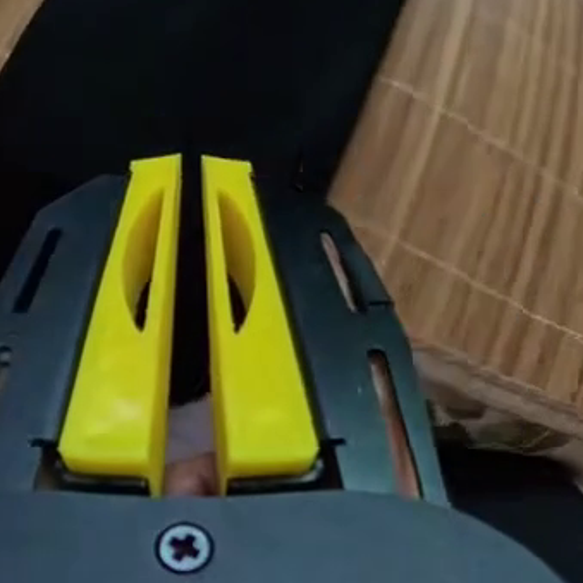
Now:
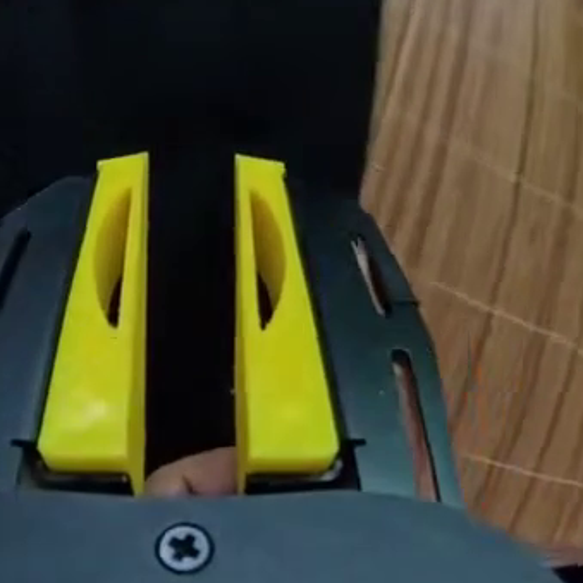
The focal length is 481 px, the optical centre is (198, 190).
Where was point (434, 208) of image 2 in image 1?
[573, 136]
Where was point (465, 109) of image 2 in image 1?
out of view
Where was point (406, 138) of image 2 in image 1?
[548, 76]
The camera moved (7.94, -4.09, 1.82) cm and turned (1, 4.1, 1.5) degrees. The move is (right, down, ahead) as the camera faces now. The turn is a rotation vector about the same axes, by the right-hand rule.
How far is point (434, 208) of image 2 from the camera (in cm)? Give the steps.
In image 1: (573, 136)
Lens distortion: too large to triangulate
Depth ≈ 22.2 cm
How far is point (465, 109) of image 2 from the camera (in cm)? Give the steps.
In image 1: out of view, so can't triangulate
Depth ≈ 23.7 cm
